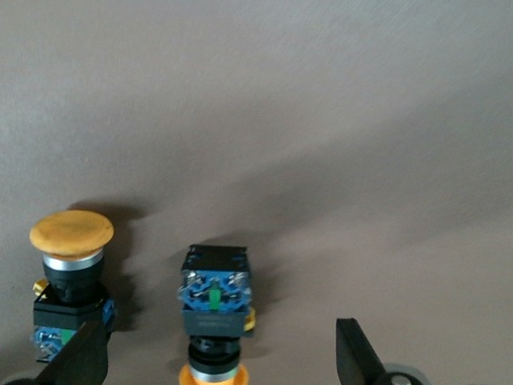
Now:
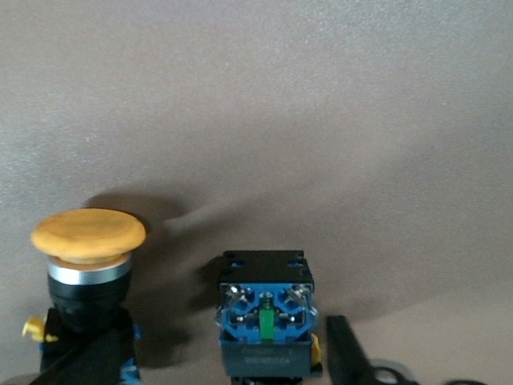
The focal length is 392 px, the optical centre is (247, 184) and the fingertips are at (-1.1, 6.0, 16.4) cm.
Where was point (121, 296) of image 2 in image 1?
[98, 275]
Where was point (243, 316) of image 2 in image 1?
[198, 293]
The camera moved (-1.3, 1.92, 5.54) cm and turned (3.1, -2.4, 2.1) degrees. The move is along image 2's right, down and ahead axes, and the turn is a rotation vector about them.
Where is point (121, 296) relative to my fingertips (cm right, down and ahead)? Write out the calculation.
In image 1: (98, 275)
Lens distortion: small
With the camera's turn undone = (98, 275) rotated by (-3.1, 2.4, -2.1) degrees = (118, 301)
Disparity in y = 301 − 296 = 5 px, too small to triangulate
Estimated depth ≈ 14.5 cm
Right of the camera = (x − centre x) × depth / focal length = (121 − 247) × 14.5 / 392 = -4.7 cm
Down from the camera = (y − centre y) × depth / focal length = (296 − 184) × 14.5 / 392 = 4.1 cm
From the fingertips = (right, down, depth) − fingertips = (-4.7, 4.1, 14.5) − (-1.1, 6.0, 16.4) = (-3.6, -1.9, -1.9) cm
Is that point where the fingertips would close? no
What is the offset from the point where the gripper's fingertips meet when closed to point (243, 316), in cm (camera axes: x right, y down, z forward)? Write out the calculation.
In image 1: (198, 293)
Lens distortion: small
With the camera's turn undone = (198, 293) rotated by (-3.1, 2.4, -2.1) degrees = (218, 317)
Disparity in x = 218 − 243 = -25 px
Pixels from centre = 218 − 247 = -29 px
Depth = (focal length × move right − pixels from centre × move ahead) / disparity = (392 × (-1.3) − (-29) × 5.54) / (-25) = (-509.6 − (-160.66)) / (-25) = -348.94 / (-25) = 14.0 cm
Right of the camera = (x − centre x) × depth / focal length = (243 − 247) × 14.0 / 392 = -0.1 cm
Down from the camera = (y − centre y) × depth / focal length = (316 − 184) × 14.0 / 392 = 4.7 cm
From the fingertips = (right, down, depth) − fingertips = (-0.1, 4.7, 14.0) − (-1.1, 6.0, 16.4) = (1.0, -1.3, -2.4) cm
Is that point where the fingertips would close? maybe
